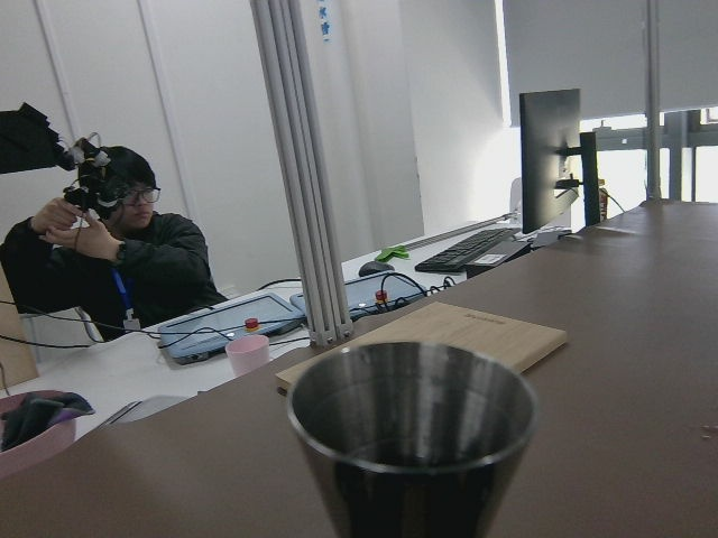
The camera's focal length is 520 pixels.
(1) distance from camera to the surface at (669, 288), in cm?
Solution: Depth: 86.8 cm.
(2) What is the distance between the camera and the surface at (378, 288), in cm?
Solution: 131.3 cm or so.
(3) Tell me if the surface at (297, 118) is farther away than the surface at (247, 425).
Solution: yes
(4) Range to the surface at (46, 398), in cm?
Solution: Its depth is about 74.7 cm.
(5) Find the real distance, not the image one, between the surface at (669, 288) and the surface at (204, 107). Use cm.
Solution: roughly 241.6 cm
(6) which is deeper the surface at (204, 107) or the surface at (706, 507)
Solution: It would be the surface at (204, 107).
